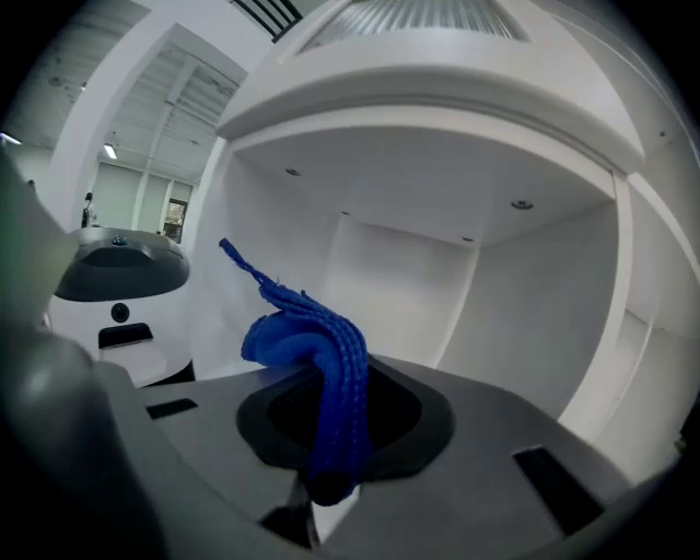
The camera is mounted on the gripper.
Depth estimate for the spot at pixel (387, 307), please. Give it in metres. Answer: It's roughly 0.294 metres from the lens.
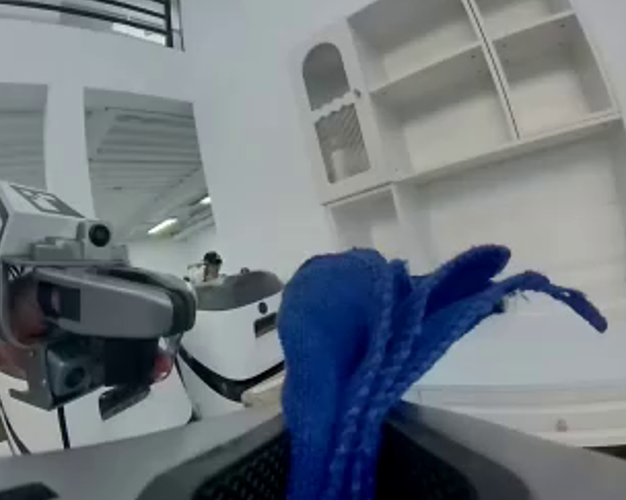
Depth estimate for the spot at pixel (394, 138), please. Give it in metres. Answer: It's roughly 1.060 metres from the lens.
